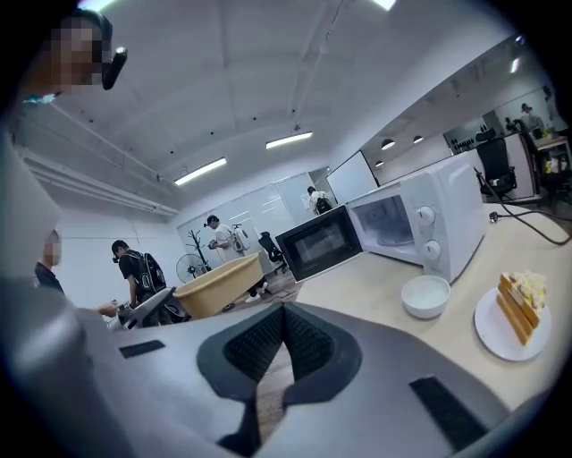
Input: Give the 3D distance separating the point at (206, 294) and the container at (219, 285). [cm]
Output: Around 2.5 cm
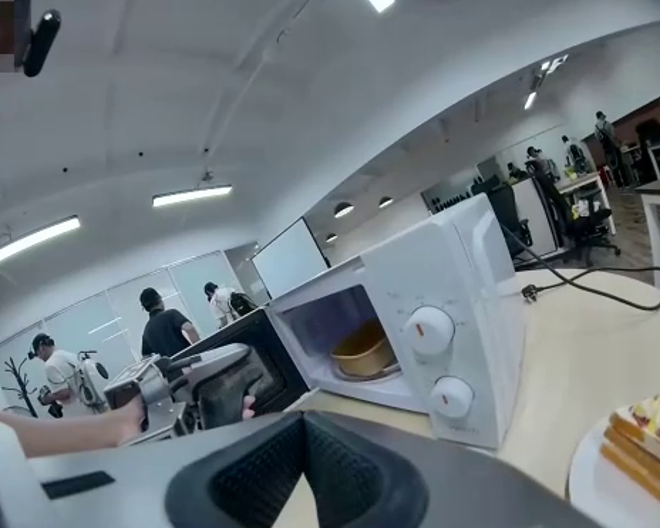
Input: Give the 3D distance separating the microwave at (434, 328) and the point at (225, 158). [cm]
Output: Around 422.4 cm
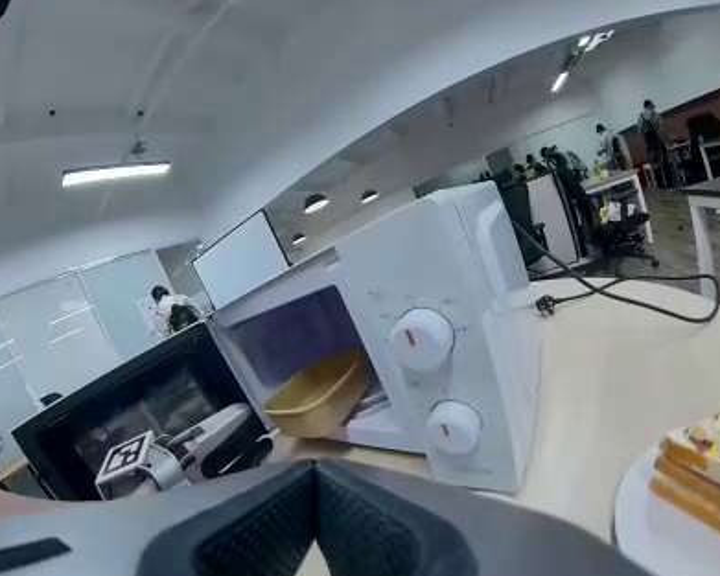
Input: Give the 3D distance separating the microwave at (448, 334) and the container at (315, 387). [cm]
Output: Around 30.5 cm
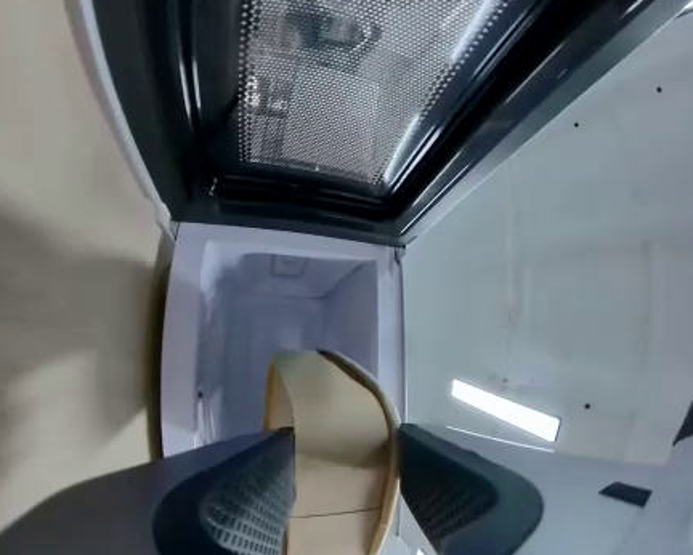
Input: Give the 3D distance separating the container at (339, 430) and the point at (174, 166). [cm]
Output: Around 19.2 cm
